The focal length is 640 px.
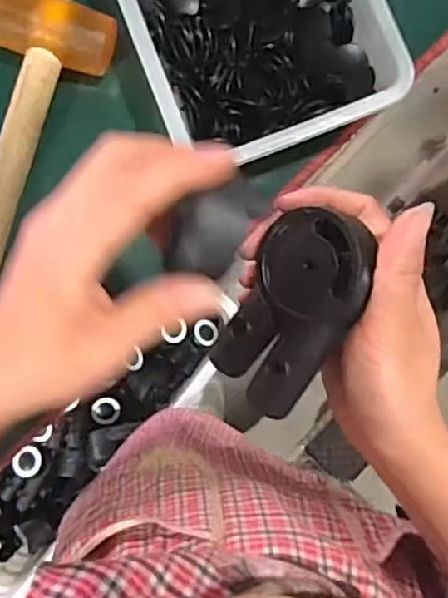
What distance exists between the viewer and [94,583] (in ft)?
0.959

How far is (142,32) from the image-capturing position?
1.481 feet

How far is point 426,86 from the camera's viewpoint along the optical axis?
127.3 centimetres

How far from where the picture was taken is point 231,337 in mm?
333

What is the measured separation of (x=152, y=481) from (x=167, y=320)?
0.306 metres

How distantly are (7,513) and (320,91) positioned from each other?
91.3 cm

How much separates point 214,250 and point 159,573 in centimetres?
16.2

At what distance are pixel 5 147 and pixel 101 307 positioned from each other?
0.838 ft

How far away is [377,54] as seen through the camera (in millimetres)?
470

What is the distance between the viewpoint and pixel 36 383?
0.274 metres

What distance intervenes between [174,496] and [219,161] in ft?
1.072

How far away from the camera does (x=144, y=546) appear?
0.454 m

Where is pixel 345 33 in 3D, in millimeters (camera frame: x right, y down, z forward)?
(91, -201, 479)

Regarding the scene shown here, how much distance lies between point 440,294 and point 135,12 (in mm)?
959

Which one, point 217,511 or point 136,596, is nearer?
point 136,596

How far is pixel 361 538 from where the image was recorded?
18.20 inches

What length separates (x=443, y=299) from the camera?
1.265 meters

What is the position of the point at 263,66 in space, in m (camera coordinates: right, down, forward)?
(0.030, -0.180, 0.487)

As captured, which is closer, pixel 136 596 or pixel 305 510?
pixel 136 596

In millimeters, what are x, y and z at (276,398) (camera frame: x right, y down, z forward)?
(25, 48, 321)
